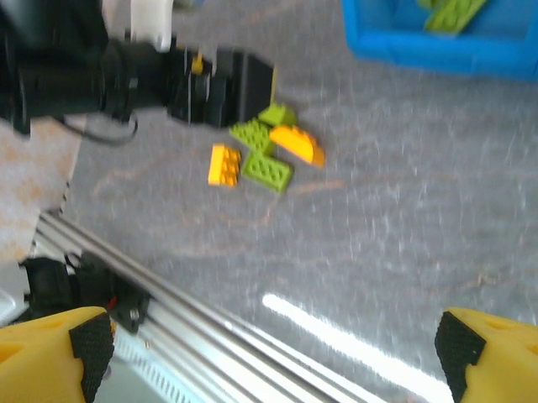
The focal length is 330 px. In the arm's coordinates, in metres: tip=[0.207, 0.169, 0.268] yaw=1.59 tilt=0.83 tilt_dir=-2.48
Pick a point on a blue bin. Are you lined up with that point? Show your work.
Blue bin: at (498, 45)
Spot straight below the gripper: (423, 277)
Offset right in the image: about 0.075 m
Offset up in the image: about 0.174 m
Image right, in the arm's axes = (cos(yaw), sin(yaw)) = (cos(1.59), sin(1.59)) = (-0.019, 1.000)
Image up, in the arm's axes = (-sin(yaw), cos(yaw)) = (-1.000, -0.019)
Move = offset right * image right + offset up * image up = 0.075 * (-0.019, 1.000) + 0.174 * (-1.000, -0.019) = (-0.175, 0.072) m
New position = tip + move = (0.207, 0.169) + (-0.175, 0.072) = (0.032, 0.241) m
Length of the move = sqrt((-0.175)^2 + 0.072^2) = 0.189 m
Lined up (within 0.02 m)? 0.189 >= 0.02, so no
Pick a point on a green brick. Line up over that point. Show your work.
Green brick: at (273, 174)
Spot straight below the gripper: (423, 277)
Offset right in the image: about -0.153 m
Offset up in the image: about 0.117 m
Image right, in the arm's axes = (cos(yaw), sin(yaw)) = (cos(1.59), sin(1.59)) = (-0.019, 1.000)
Image up, in the arm's axes = (-sin(yaw), cos(yaw)) = (-1.000, -0.019)
Move = offset right * image right + offset up * image up = -0.153 * (-0.019, 1.000) + 0.117 * (-1.000, -0.019) = (-0.114, -0.155) m
New position = tip + move = (0.207, 0.169) + (-0.114, -0.155) = (0.093, 0.014) m
Length of the move = sqrt((-0.114)^2 + (-0.155)^2) = 0.192 m
Lined up already (within 0.02 m)? 0.192 >= 0.02, so no
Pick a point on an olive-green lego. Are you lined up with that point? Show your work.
Olive-green lego: at (277, 115)
Spot straight below the gripper: (423, 277)
Offset right in the image: about -0.133 m
Offset up in the image: about 0.179 m
Image right, in the arm's axes = (cos(yaw), sin(yaw)) = (cos(1.59), sin(1.59)) = (-0.019, 1.000)
Image up, in the arm's axes = (-sin(yaw), cos(yaw)) = (-1.000, -0.019)
Move = offset right * image right + offset up * image up = -0.133 * (-0.019, 1.000) + 0.179 * (-1.000, -0.019) = (-0.176, -0.136) m
New position = tip + move = (0.207, 0.169) + (-0.176, -0.136) = (0.031, 0.033) m
Length of the move = sqrt((-0.176)^2 + (-0.136)^2) = 0.222 m
Lined up (within 0.02 m)? 0.222 >= 0.02, so no
